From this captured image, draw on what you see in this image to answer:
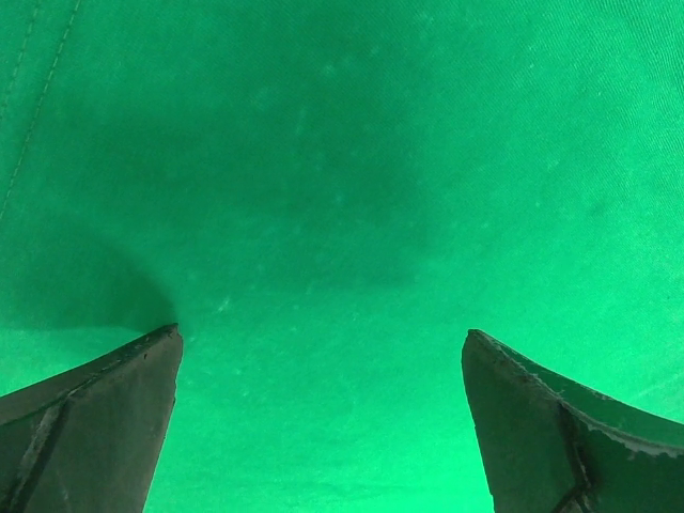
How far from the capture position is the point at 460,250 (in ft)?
0.543

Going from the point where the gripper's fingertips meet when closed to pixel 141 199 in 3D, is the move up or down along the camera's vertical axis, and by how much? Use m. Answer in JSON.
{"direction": "up", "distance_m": 0.040}

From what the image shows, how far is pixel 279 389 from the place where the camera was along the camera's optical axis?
0.188 meters

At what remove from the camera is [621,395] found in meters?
0.292

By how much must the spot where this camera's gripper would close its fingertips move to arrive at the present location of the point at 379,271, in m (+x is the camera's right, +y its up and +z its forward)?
(0.020, 0.020, 0.013)

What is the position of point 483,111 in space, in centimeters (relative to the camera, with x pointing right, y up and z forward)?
(4.1, 4.2, 13.2)

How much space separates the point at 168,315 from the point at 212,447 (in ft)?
0.277

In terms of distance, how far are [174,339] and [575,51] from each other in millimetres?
145

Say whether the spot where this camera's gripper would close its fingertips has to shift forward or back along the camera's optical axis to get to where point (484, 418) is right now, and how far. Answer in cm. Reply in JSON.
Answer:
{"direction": "back", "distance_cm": 2.4}

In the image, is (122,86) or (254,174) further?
(254,174)

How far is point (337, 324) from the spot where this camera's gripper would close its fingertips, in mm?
25

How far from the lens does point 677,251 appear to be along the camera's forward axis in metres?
0.206

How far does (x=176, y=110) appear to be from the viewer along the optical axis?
0.109 m

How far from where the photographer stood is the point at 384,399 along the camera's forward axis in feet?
0.702

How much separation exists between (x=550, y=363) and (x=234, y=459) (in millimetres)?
166

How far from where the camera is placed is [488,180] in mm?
149

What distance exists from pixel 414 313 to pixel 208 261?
8.3cm

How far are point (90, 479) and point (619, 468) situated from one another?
0.098 metres

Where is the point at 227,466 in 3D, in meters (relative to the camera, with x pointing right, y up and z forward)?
(-0.054, -0.098, 0.213)

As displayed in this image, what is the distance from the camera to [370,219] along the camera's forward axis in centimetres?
14.5

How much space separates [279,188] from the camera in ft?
0.425

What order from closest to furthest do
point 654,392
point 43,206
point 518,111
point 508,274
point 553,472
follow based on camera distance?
point 553,472 < point 43,206 < point 518,111 < point 508,274 < point 654,392

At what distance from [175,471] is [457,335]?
14.0 cm

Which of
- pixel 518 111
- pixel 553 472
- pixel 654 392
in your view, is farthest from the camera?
pixel 654 392

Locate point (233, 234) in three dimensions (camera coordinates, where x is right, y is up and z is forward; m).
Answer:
(-0.032, 0.006, 0.135)

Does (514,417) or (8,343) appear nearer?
(514,417)

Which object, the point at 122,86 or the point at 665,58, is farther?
the point at 665,58
